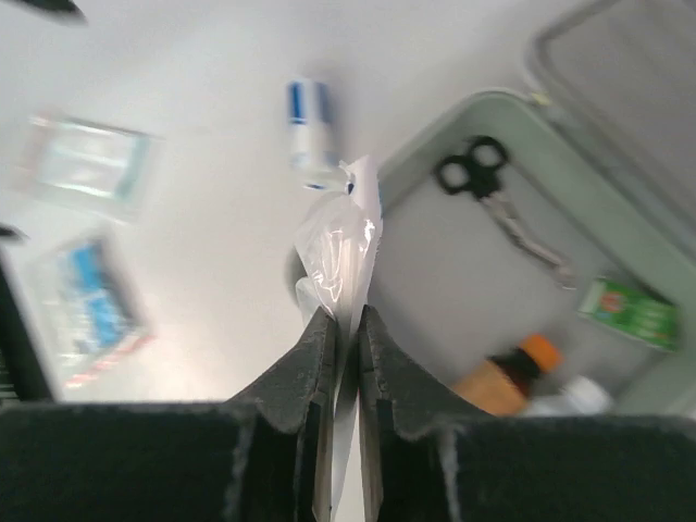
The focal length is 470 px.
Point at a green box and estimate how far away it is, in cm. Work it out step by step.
Position in the image: (630, 310)
Edges: (588, 291), (679, 330)
Size in the image = √((679 - 588)² + (330 - 291)²) = 99 px
True size ≈ 7.0 cm
Distance = focal length · true size / size in the image = 470 · 7.0 / 99 = 33.2 cm
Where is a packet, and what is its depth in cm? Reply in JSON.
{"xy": [339, 239], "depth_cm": 13.0}
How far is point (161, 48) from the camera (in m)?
0.463
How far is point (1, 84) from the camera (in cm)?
47.7
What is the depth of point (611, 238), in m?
0.360
